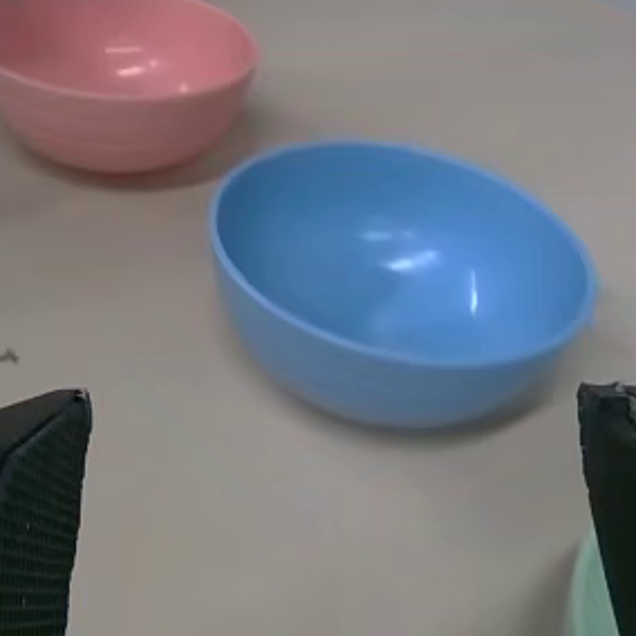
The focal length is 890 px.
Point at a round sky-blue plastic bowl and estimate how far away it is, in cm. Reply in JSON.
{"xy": [401, 281], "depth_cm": 34.0}
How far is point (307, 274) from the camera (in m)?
0.332
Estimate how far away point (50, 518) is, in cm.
8.7
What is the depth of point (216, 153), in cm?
41.3
